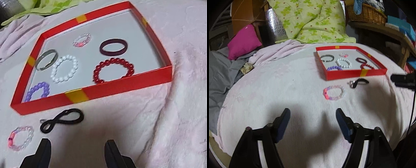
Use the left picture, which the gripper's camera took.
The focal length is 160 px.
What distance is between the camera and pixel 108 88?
0.212 m

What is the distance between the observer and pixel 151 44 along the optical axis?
0.879ft

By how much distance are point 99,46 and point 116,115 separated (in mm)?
153

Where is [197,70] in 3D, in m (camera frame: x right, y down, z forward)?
(0.146, -0.025, 0.209)

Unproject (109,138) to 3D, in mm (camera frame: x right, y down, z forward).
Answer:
(9, 65, 181)

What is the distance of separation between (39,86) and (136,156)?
21.6 cm

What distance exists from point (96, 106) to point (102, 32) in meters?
0.192

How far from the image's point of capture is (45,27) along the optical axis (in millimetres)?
566

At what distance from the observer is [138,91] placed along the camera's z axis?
21.4cm

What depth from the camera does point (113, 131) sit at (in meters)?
0.185

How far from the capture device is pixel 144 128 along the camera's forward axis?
17.5cm

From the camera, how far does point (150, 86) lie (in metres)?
0.213

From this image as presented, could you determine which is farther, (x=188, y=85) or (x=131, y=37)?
(x=131, y=37)

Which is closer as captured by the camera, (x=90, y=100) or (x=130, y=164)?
(x=130, y=164)

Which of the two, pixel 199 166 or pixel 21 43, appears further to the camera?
pixel 21 43

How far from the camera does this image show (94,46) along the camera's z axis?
313 mm

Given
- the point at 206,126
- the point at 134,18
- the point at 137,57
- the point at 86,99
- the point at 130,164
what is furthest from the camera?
the point at 134,18

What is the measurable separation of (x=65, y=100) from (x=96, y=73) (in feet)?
0.216

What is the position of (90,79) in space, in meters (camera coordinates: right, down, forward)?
(-0.021, -0.007, 0.253)

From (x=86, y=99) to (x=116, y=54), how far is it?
100mm

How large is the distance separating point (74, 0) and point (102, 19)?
344mm

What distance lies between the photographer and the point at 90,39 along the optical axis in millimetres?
337

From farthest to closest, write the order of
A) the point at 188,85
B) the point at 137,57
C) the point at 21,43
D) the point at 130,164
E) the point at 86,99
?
the point at 21,43 > the point at 137,57 > the point at 86,99 > the point at 188,85 > the point at 130,164
